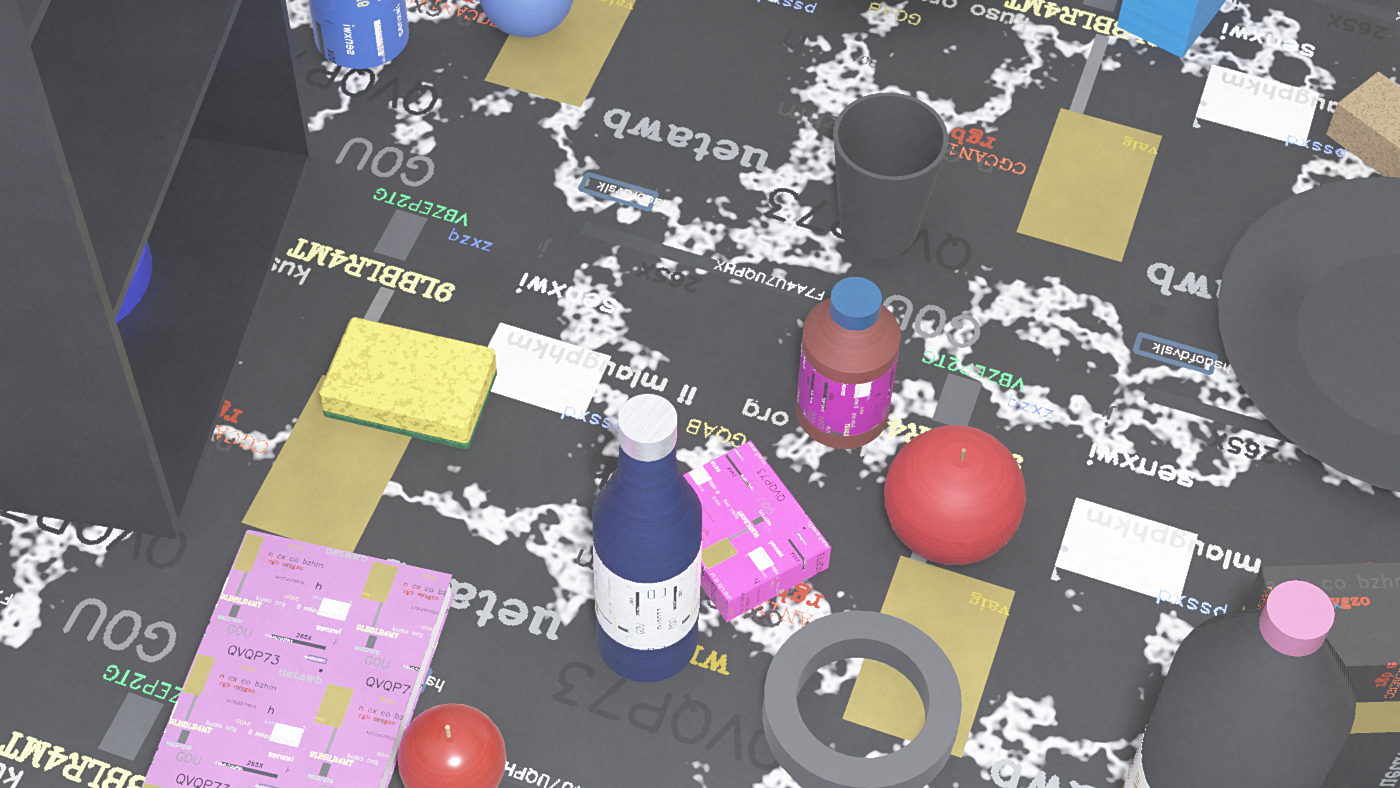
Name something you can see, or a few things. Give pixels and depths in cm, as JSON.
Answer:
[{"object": "sponge", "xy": [409, 383], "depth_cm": 145.7}, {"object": "cup", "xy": [886, 150], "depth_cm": 154.5}]

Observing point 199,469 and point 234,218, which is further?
point 234,218

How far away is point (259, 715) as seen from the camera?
4.369ft

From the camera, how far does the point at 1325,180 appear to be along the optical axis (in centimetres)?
159.9

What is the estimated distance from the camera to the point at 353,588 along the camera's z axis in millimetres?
1379

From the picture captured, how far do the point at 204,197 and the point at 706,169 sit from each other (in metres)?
0.34

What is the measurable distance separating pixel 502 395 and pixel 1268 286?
501mm

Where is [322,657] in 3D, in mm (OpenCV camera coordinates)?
(-217, 151, 1353)

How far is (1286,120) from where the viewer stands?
1629 mm

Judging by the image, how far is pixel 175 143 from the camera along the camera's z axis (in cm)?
131.2

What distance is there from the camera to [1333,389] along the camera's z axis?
58.89 inches

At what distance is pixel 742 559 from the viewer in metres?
1.39

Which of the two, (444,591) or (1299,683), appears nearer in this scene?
(1299,683)

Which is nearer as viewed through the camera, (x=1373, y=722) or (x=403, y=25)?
(x=1373, y=722)

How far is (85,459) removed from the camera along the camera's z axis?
1.36m

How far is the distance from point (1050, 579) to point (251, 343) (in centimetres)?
52.5

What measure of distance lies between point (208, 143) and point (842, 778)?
625mm

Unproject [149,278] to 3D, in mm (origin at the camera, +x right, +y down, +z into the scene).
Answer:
(-355, -74, 1520)
